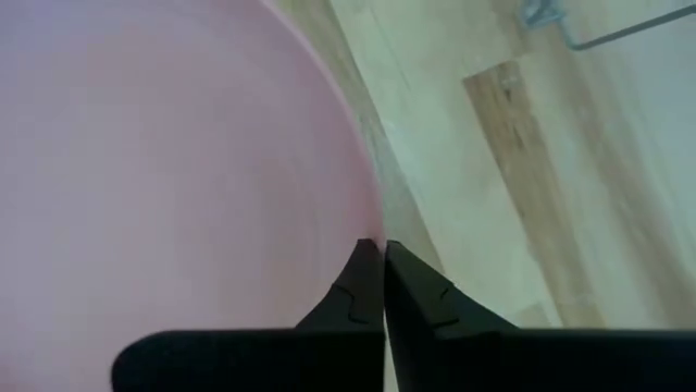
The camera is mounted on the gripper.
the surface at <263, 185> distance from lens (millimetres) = 134
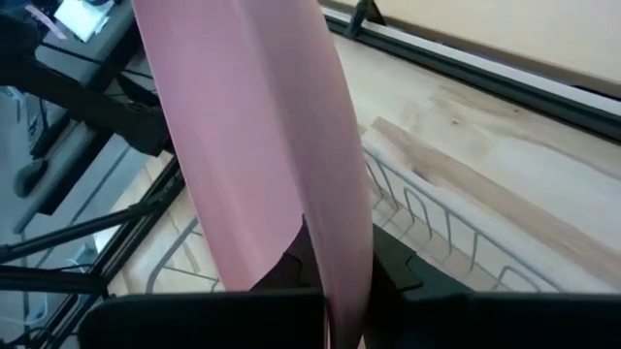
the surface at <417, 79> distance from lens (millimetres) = 468
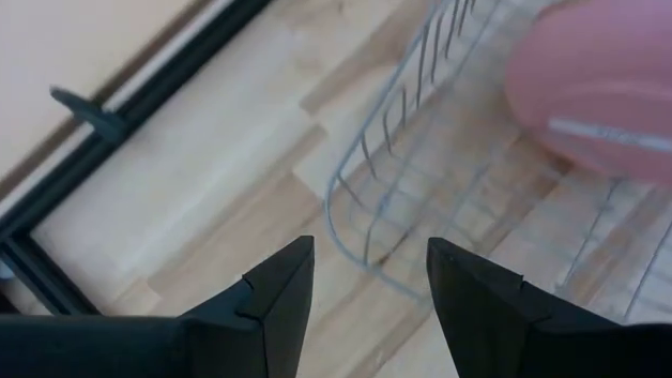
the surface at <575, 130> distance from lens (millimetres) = 256
